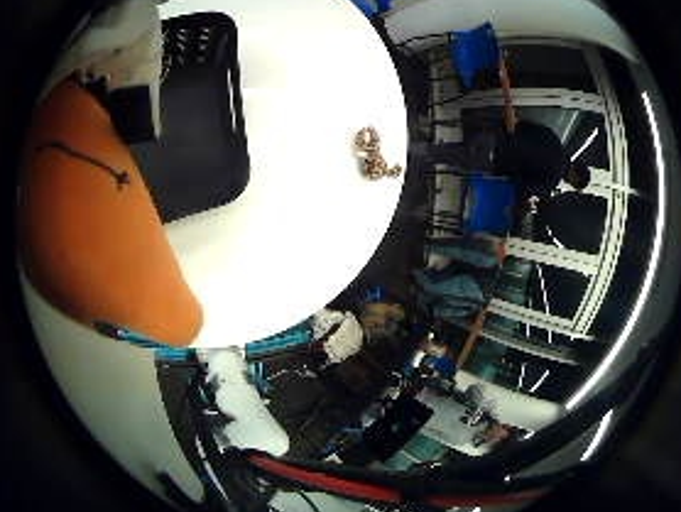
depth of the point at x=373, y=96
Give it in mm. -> Approximately 407 millimetres
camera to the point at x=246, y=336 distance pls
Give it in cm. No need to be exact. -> Approximately 42 centimetres
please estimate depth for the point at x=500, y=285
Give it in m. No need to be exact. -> Approximately 2.16 metres
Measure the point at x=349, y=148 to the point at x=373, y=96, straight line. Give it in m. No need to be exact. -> Approximately 0.20 metres
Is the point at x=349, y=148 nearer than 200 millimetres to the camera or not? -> No
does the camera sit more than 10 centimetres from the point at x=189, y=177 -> Yes
